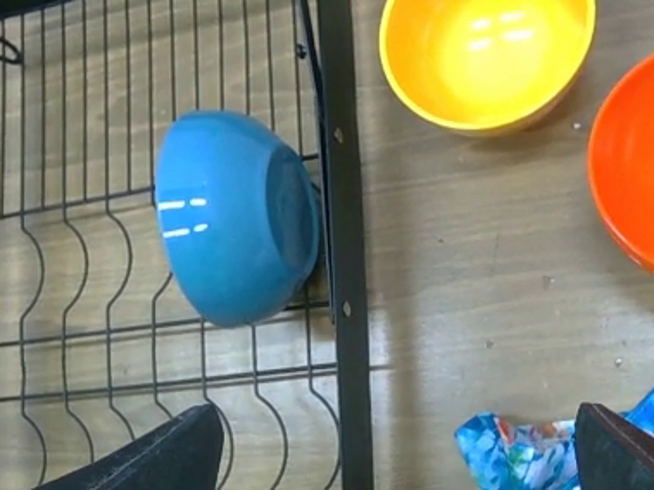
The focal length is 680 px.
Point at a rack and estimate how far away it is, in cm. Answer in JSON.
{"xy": [78, 30], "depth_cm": 48.8}
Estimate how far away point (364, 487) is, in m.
0.360
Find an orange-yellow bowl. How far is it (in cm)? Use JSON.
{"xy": [489, 16], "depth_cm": 37.7}
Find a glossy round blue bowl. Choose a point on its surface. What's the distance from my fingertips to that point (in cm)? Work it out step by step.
Where the fingertips would meet: at (394, 421), depth: about 14.9 cm
Glossy round blue bowl: at (238, 223), depth: about 31.8 cm
Forward = object depth - fingertip depth = 31.8 - 14.9 = 16.9 cm
Right of the fingertips: about -8.0 cm
Down from the fingertips: about -7.0 cm
Straight-line distance = sqrt(forward^2 + right^2 + down^2) = sqrt(16.9^2 + (-8.0)^2 + (-7.0)^2) = 20.0 cm
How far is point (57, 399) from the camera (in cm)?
46.7
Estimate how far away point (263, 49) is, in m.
0.445
